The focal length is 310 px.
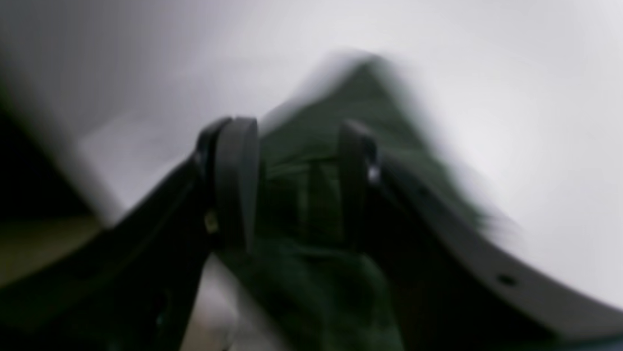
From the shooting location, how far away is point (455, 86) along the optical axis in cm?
24.7

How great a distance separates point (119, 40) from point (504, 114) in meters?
0.379

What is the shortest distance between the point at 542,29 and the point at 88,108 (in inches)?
17.14

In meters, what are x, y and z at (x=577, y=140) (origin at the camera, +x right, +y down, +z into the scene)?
(0.192, -0.026, 0.231)

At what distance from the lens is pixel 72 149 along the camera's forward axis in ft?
1.100

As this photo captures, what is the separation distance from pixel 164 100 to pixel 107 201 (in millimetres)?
130

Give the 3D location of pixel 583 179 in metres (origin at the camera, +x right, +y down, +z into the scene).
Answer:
(0.195, 0.003, 0.231)

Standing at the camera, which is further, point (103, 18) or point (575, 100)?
point (103, 18)

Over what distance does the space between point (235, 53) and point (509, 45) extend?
9.06 inches

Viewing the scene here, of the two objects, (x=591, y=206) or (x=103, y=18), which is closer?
(x=591, y=206)

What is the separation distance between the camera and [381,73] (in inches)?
10.03

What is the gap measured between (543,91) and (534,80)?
10 millimetres

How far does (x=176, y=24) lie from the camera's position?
304mm

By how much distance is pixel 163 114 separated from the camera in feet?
1.011

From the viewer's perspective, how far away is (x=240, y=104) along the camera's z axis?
28.9 cm

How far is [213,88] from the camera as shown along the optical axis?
29.5 centimetres

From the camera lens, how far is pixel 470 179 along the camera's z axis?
246 millimetres

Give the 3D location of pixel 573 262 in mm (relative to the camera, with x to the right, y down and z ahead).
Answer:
(190, 63, 234)

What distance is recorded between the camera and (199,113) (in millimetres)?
299

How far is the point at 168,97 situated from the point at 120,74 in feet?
0.228
